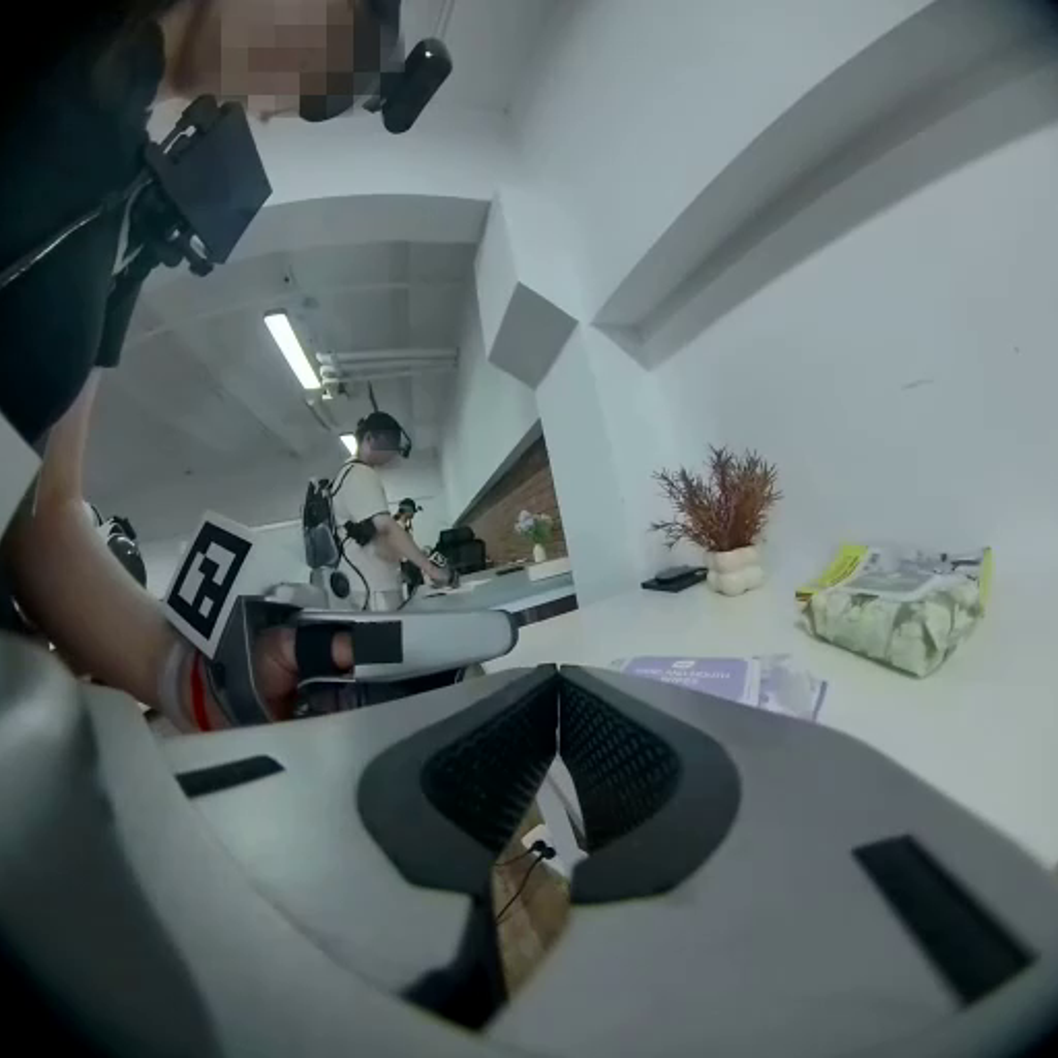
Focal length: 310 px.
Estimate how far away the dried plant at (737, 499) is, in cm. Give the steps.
Physical span ≈ 19.6 cm
Edges: (665, 496), (777, 501)
Span in pixels = √((777 - 665)² + (501 - 496)²) = 112 px
Depth = focal length · physical span / span in pixels = 310 · 19.6 / 112 = 54.2 cm
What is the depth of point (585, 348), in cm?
77.3
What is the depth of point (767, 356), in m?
0.517
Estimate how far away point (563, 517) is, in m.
1.119
